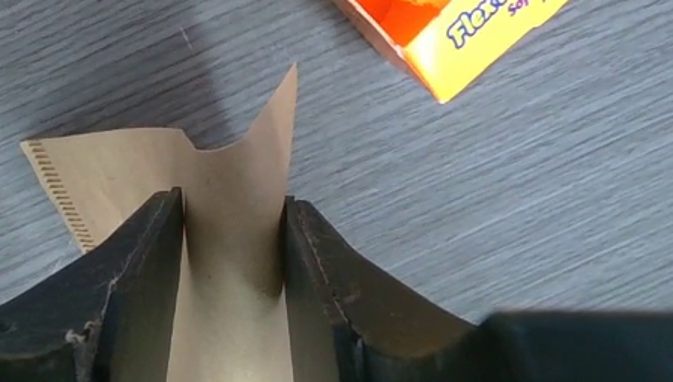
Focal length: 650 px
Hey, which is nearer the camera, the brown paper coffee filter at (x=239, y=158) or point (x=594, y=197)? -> brown paper coffee filter at (x=239, y=158)
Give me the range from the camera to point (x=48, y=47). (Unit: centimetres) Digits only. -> 16.1
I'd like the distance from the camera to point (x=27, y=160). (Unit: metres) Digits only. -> 0.172
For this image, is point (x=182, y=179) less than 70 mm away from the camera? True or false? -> False
